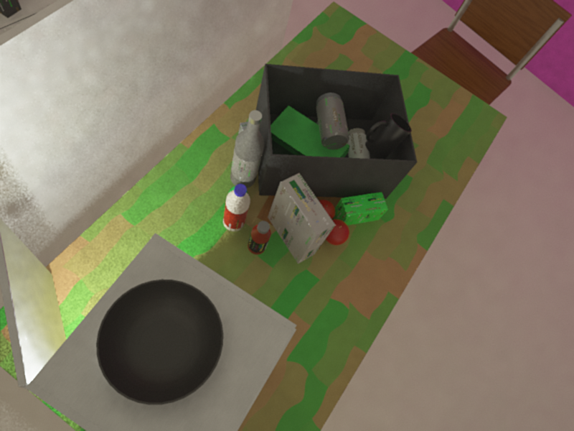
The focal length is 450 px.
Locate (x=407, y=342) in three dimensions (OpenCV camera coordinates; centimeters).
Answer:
(54.3, 57.3, 205.4)

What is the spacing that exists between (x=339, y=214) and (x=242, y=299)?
22.55 inches

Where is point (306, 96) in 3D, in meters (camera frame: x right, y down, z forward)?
(0.061, -0.366, 1.400)

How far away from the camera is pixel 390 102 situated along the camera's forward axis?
1386 millimetres

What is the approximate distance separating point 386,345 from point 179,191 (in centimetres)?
123.3

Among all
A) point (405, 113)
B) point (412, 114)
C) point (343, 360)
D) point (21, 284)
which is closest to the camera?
point (21, 284)

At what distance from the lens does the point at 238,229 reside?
1.274 m

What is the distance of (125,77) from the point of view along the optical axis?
1.237m

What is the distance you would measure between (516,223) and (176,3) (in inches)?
80.88

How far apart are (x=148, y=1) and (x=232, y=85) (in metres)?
0.786

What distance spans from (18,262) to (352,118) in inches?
41.91

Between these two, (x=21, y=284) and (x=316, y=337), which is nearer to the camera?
(x=21, y=284)

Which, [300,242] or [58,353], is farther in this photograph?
[300,242]

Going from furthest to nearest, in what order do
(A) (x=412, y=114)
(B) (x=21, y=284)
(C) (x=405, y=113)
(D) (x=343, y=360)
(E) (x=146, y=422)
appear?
(A) (x=412, y=114), (C) (x=405, y=113), (D) (x=343, y=360), (B) (x=21, y=284), (E) (x=146, y=422)

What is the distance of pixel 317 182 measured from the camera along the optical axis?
4.236ft

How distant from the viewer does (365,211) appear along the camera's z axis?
129.2 centimetres

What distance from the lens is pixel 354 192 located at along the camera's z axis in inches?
53.57

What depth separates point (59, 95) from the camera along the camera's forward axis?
1.064 m

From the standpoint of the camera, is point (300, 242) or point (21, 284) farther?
point (300, 242)

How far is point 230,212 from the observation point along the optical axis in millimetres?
1175

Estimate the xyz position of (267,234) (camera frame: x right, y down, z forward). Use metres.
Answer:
(-0.051, 0.049, 1.166)

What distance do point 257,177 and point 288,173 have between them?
16.2cm

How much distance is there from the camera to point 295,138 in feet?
4.413
